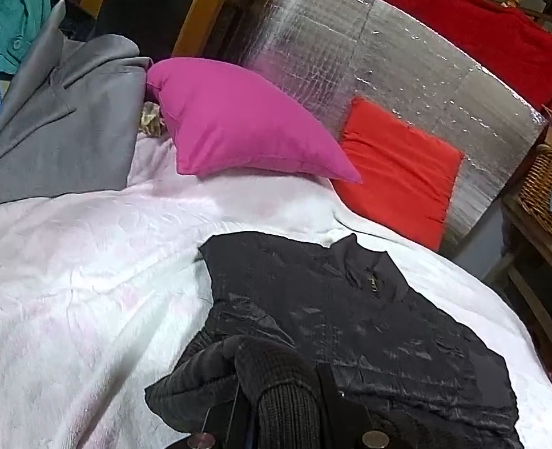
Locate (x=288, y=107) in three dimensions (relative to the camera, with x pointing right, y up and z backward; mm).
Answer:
(23, 228, -651)

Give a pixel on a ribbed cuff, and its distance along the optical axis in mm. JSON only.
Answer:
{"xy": [287, 440], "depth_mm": 73}

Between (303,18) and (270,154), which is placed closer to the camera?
(270,154)

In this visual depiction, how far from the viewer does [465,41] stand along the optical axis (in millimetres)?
883

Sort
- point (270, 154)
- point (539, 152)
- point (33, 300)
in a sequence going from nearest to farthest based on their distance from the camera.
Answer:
point (33, 300), point (270, 154), point (539, 152)

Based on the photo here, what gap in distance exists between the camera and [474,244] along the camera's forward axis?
1217 millimetres

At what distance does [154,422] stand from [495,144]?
3.981 feet

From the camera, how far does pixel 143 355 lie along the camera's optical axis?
12.16 inches

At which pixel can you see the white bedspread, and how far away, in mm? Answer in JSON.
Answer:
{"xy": [13, 326], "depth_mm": 269}

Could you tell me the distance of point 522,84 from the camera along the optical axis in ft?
2.915

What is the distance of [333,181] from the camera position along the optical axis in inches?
36.41

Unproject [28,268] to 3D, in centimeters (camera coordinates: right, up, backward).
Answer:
(-29.3, -3.9, -33.7)

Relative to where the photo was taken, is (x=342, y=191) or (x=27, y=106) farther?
(x=342, y=191)

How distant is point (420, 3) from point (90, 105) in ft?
3.121

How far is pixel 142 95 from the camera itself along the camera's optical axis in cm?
60.7

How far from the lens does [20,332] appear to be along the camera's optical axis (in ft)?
0.881

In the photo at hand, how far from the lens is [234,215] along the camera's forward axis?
0.632 m

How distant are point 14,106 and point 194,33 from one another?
515mm

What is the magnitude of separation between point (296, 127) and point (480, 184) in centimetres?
80.7
